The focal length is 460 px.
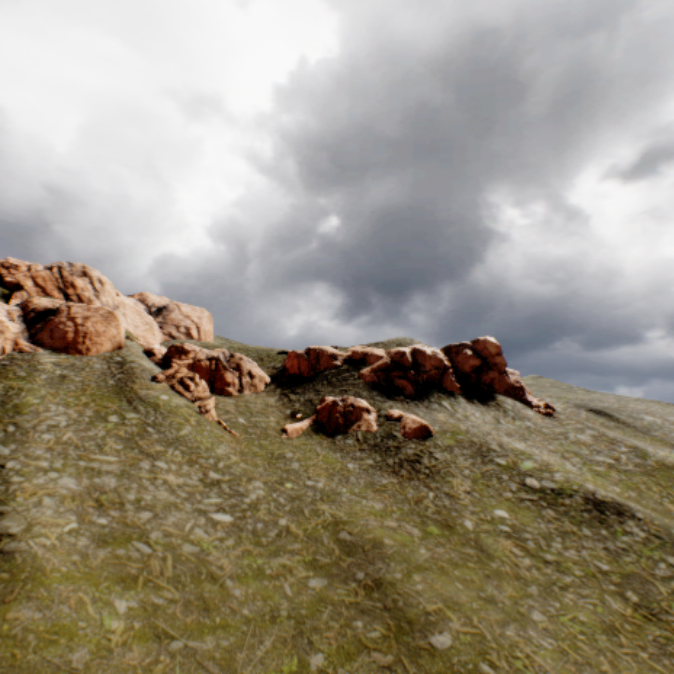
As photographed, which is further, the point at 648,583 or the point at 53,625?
the point at 648,583

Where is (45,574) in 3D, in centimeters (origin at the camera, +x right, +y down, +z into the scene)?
(-1385, 1128, 2215)

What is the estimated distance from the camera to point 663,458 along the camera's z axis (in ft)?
163

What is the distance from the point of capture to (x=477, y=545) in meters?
32.4

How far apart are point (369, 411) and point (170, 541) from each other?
82.0 feet

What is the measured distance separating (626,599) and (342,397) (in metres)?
28.3

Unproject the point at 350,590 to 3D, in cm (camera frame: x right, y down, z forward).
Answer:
(72, 1419, 2674)

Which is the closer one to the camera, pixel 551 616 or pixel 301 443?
pixel 551 616

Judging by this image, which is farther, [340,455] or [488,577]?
[340,455]

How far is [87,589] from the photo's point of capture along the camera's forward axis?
22406 millimetres

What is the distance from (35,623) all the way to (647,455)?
177ft

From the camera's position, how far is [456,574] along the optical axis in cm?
2905

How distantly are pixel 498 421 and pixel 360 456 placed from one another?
761 inches

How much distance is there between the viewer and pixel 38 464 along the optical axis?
3014 cm

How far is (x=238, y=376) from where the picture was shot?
181 feet

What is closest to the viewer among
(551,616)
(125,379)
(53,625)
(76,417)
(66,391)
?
(53,625)

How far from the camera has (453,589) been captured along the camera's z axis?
1081 inches

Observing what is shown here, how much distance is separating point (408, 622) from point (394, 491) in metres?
13.3

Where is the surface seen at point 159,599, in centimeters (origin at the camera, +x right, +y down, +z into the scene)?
(-889, 1305, 2348)

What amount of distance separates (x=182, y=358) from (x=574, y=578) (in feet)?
141

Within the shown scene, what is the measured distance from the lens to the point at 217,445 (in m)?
40.0

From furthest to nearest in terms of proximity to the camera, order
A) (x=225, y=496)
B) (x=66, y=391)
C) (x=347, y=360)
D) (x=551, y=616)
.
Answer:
1. (x=347, y=360)
2. (x=66, y=391)
3. (x=225, y=496)
4. (x=551, y=616)

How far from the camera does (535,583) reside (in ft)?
97.6
